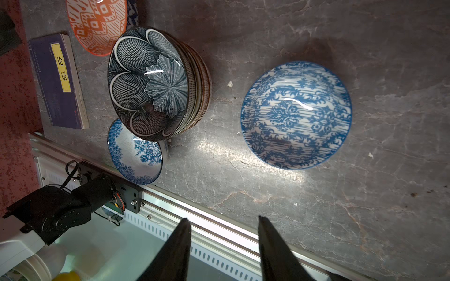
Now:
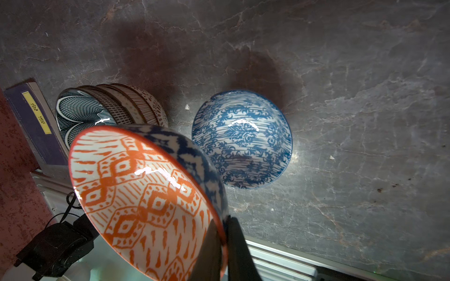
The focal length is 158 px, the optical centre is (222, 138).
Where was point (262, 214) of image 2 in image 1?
[284, 208]
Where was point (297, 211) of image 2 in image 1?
[322, 209]
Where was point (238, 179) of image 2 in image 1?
[278, 160]
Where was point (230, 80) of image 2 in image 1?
[282, 63]
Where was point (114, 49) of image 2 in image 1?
[167, 14]
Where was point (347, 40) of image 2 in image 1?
[408, 40]
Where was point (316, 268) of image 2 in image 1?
[330, 275]
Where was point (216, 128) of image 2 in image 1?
[260, 107]
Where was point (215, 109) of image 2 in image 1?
[268, 84]
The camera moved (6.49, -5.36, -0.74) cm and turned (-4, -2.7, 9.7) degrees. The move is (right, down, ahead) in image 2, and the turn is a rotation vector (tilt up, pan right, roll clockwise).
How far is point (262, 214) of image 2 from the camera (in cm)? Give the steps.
Match in image 1: (284, 208)
Lens distortion: small, but non-square pixels can throw off triangulation
Estimated depth ≈ 28.4 cm
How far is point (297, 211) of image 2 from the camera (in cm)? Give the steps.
Match in image 1: (322, 209)
Lens distortion: small
With the camera's turn undone = (322, 209) rotated by (4, 2.7, -9.7) degrees = (340, 180)
Shift in x = 340 - 297 = 43 px
Pixels from centre = 340 - 222 = 118 px
Depth = (focal length · move right - pixels from centre · move ahead) / shift = (158 · 6.49 - 118 · (-0.74)) / 43 = (1025.42 - (-87.32)) / 43 = 1112.74 / 43 = 25.9 cm
